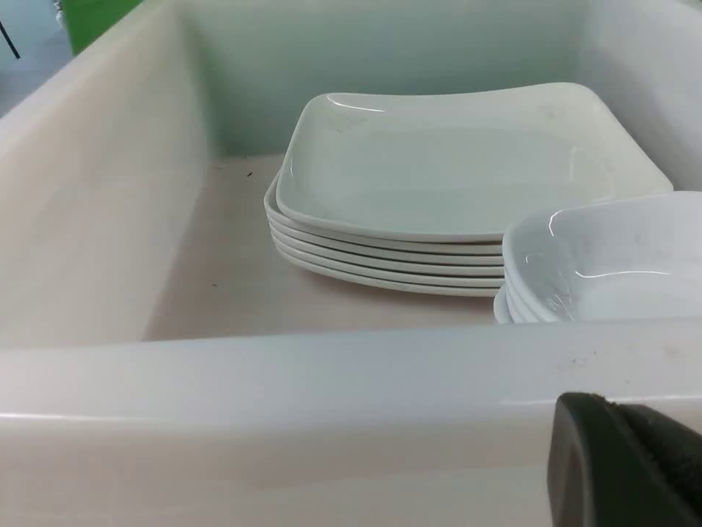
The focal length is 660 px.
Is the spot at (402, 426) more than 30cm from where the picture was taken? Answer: no
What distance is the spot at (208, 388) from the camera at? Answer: Approximately 15.3cm.
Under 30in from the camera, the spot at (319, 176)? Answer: yes
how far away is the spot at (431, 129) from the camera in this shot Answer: 52.2cm from the camera.
